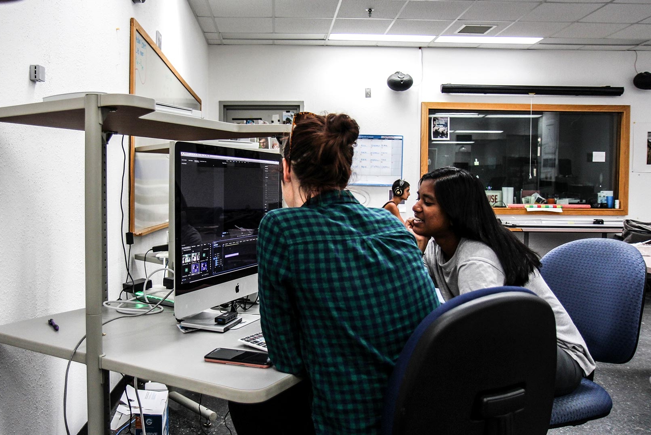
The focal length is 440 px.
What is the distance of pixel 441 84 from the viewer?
4.87 meters

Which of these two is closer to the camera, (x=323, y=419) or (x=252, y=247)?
(x=323, y=419)

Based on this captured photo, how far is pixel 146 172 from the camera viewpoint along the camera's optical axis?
7.94ft

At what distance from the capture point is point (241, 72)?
4828 millimetres

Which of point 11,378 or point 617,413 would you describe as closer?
point 11,378

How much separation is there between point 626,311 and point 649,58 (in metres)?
5.11

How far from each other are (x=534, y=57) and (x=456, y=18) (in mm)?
1455

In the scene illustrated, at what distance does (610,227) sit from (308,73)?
3.58 metres

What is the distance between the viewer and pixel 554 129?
16.4 ft

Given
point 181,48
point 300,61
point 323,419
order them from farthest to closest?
point 300,61 → point 181,48 → point 323,419

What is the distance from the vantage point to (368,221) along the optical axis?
91cm

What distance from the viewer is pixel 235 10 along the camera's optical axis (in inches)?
154

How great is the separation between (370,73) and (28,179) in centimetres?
409

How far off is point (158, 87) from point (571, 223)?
4341mm

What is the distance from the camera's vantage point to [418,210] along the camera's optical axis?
136 cm

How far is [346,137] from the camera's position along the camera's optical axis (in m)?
0.96

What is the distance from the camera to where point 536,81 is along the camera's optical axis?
195 inches

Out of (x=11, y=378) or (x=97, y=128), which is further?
(x=11, y=378)

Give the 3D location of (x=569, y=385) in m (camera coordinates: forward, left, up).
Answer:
(1.17, -0.65, -0.45)

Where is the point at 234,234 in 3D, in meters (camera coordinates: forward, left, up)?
(1.29, 0.27, -0.05)

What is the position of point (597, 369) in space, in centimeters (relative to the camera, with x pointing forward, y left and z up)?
(259, -161, -90)

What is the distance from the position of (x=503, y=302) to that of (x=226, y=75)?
4.64m

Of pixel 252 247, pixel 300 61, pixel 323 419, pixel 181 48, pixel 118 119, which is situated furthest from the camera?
pixel 300 61
